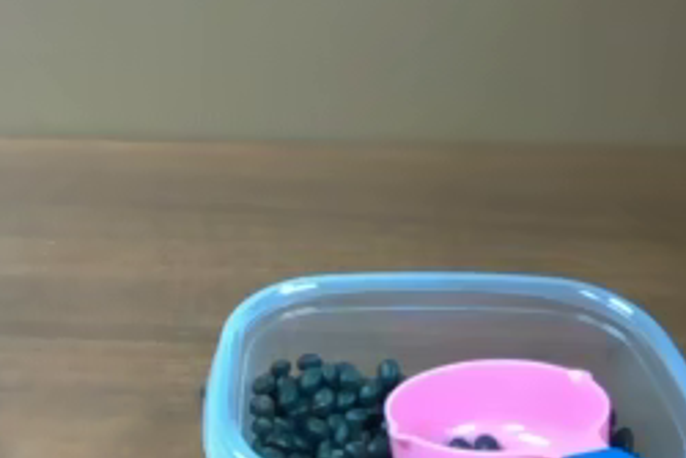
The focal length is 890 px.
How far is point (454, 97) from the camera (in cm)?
63.1
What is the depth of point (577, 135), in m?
0.65
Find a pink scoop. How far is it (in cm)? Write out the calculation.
Location: (522, 401)
Endpoints: (388, 423), (607, 423)
Size in pixels = 607 − 388 = 219 px
Physical size ≈ 7.2 cm
Distance = focal length × physical size / size in pixels = 890 × 7.2 / 219 = 29.3 cm
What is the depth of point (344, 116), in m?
0.63
